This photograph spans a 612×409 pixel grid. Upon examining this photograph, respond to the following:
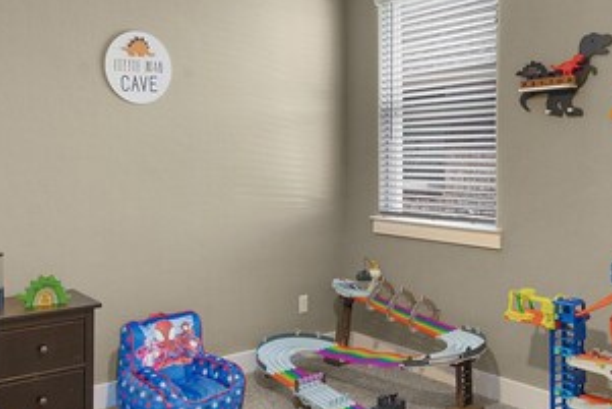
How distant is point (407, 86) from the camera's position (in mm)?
4114

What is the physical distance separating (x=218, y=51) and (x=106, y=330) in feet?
5.57

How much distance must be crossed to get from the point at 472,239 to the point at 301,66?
154 cm

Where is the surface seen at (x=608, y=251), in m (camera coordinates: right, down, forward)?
(1.43, 0.21, 3.19)

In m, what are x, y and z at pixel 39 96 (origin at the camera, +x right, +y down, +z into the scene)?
(-1.33, -0.54, 3.13)

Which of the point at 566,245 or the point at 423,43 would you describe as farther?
the point at 423,43

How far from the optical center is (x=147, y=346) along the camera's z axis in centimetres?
338

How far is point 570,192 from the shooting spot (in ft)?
10.9

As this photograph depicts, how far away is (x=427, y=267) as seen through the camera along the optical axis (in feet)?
13.1

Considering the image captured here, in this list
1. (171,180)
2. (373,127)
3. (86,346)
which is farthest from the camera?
(373,127)

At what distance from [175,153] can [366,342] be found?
1.83m

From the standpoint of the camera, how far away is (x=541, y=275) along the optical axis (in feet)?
11.3

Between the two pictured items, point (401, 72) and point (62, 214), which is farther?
point (401, 72)

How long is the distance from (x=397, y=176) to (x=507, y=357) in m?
1.27

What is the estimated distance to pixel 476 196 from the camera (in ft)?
12.4

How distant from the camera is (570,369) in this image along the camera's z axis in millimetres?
3011

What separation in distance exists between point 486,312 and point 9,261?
253 cm

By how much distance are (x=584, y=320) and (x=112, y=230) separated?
2342mm

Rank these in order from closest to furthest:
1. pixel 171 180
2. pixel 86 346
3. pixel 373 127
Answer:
pixel 86 346
pixel 171 180
pixel 373 127

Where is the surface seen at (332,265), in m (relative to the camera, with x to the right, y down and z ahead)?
(0.17, 0.41, 4.51)

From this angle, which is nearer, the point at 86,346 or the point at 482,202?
the point at 86,346

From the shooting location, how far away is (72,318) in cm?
293

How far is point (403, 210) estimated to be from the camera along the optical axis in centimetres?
421
